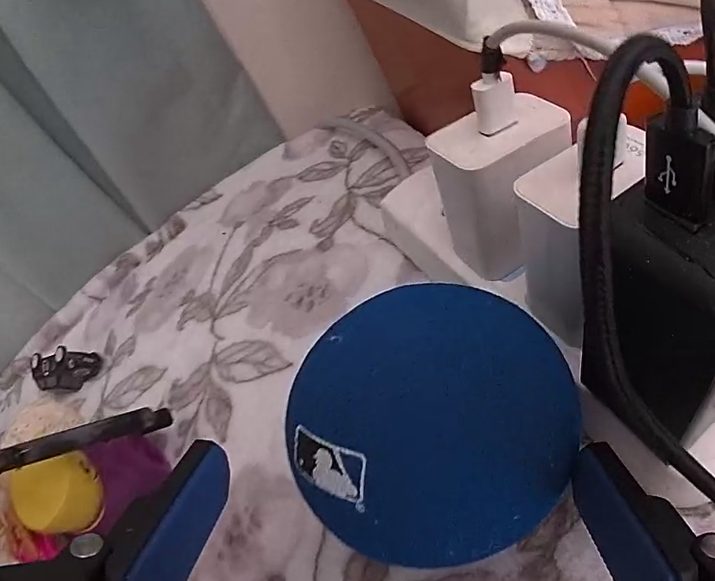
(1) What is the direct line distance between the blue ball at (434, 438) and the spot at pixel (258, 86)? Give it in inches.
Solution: about 12.4 in
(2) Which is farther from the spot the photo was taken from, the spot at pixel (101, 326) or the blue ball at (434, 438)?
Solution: the spot at pixel (101, 326)
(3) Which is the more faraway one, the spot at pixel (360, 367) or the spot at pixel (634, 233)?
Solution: the spot at pixel (360, 367)
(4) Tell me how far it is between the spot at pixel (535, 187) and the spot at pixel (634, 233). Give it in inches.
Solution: about 1.7 in
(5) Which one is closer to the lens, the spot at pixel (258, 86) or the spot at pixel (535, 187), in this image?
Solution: the spot at pixel (535, 187)
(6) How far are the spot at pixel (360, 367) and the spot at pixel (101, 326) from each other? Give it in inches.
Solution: about 11.8 in
